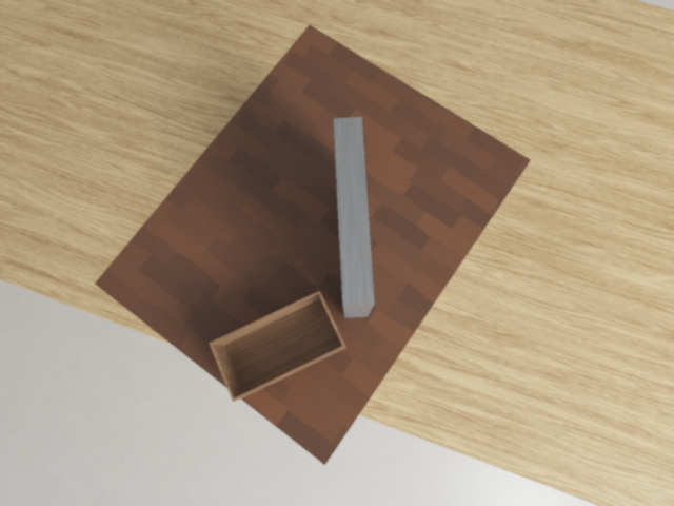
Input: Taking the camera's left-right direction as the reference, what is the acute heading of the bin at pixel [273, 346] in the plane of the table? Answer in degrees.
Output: 25°
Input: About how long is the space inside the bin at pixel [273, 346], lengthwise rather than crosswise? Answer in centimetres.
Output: 12.4 cm
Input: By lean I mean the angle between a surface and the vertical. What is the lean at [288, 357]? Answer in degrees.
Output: 90°
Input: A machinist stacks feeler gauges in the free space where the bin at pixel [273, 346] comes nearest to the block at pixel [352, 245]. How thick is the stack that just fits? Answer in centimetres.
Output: 1.3 cm
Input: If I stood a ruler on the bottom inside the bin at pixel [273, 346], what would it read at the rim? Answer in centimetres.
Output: 4.4 cm
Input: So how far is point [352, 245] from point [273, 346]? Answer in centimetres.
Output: 19.2 cm
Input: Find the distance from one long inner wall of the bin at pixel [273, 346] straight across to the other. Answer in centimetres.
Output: 6.0 cm
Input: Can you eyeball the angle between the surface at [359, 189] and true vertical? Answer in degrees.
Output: 90°
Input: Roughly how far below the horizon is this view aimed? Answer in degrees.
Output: 77°
